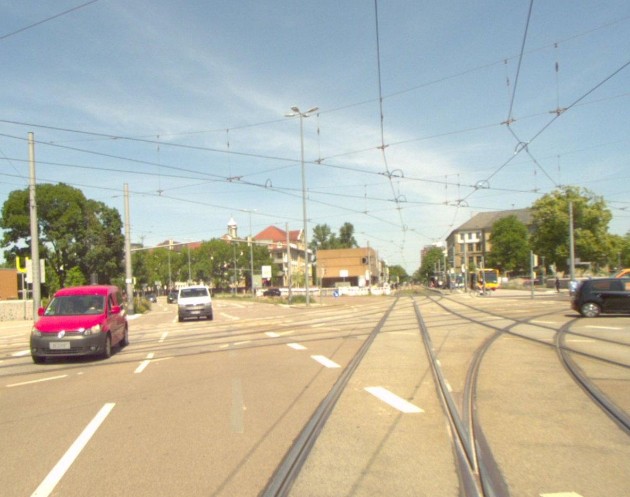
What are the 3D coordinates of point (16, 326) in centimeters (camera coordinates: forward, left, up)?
(2480, 1722, -442)

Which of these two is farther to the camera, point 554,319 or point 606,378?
point 554,319

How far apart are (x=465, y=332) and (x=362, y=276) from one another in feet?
191

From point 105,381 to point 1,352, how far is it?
23.7ft

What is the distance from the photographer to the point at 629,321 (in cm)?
1782

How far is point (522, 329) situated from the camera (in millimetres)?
15929

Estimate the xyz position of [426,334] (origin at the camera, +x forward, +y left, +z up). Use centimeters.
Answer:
(1493, -307, -259)

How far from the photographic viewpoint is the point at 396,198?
23.1m

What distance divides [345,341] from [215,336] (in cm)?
513

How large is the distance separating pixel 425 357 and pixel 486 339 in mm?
3604

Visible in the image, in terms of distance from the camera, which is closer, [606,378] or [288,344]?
[606,378]

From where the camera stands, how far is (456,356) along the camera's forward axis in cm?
1107

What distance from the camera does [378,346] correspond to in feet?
41.2

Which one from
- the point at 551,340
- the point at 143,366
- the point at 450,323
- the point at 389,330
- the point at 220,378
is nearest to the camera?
the point at 220,378

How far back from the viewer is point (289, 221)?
4365 centimetres

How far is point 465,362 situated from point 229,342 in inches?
298

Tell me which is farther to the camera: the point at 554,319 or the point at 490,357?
the point at 554,319

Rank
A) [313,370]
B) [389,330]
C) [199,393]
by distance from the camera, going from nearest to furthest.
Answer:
[199,393] < [313,370] < [389,330]

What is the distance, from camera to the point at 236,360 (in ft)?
36.6

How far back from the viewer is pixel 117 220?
2901 inches

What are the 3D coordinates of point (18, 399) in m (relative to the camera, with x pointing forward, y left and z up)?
(6.78, 4.73, -2.38)

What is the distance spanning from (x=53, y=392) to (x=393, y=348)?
7.87 m

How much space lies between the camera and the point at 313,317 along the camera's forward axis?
23.8 metres
